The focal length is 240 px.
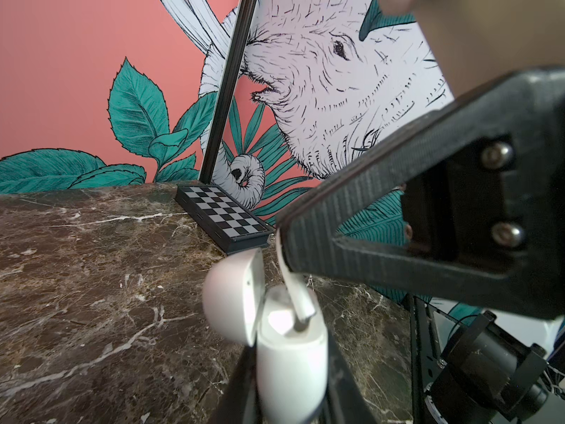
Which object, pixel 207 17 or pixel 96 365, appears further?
pixel 207 17

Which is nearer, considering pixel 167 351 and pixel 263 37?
pixel 167 351

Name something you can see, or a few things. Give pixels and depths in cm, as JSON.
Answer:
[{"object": "charging case", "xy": [291, 352], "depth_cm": 6.5}]

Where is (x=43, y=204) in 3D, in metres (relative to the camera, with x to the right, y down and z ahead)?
(-0.423, -0.014, 0.435)

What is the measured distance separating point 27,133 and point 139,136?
206mm

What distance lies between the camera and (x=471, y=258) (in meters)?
0.08

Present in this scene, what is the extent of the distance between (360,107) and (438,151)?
0.61m

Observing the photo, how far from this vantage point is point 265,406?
0.07 m

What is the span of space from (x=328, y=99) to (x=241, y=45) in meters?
0.33

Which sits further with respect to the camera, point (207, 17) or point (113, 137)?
point (207, 17)

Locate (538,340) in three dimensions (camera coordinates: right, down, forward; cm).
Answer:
(27.6, 12.9, 25.3)

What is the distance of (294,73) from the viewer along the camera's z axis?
67.2 centimetres

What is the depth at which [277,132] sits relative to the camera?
72.5cm

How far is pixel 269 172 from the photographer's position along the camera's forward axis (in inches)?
29.90

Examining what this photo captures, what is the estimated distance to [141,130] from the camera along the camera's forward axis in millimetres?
619

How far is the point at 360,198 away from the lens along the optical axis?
0.07 metres

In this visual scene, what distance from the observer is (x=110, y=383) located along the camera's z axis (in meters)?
0.24
